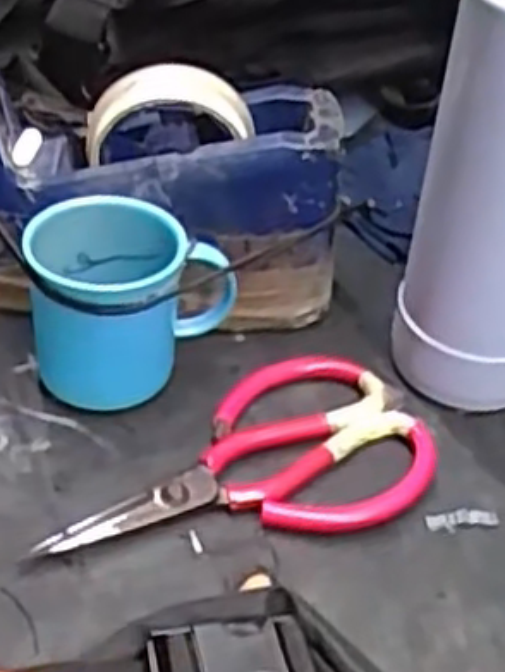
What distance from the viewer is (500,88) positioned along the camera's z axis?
16.99 inches

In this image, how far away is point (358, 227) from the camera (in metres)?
0.633

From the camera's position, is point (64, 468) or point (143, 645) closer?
point (143, 645)

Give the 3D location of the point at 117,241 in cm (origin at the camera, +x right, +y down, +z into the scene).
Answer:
(-6.7, -4.7, 52.4)

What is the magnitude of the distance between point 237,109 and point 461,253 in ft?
0.427

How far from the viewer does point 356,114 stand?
2.360 feet

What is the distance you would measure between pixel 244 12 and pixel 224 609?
368 mm

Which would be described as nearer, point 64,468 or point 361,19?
point 64,468

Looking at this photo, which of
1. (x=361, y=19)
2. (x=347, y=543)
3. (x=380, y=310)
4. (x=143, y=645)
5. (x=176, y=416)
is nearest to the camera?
(x=143, y=645)

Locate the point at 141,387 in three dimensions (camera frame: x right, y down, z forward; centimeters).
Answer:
(-5.4, 2.5, 52.3)

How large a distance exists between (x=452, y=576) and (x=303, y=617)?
82mm

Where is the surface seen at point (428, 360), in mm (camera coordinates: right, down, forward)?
(84, 11, 526)

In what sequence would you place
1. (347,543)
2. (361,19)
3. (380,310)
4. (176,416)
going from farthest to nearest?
(361,19) → (380,310) → (176,416) → (347,543)

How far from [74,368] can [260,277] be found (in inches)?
4.11

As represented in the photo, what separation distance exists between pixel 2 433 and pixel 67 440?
0.031 meters

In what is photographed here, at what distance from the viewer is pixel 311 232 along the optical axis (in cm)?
52.9

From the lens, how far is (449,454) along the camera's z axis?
0.518m

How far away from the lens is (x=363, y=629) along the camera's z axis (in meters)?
0.446

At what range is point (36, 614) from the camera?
44.5 centimetres

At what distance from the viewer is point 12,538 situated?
0.467m

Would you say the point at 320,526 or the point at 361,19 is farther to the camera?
the point at 361,19

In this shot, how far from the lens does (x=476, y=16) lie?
0.413 m

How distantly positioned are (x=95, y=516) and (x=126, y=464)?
0.035 metres
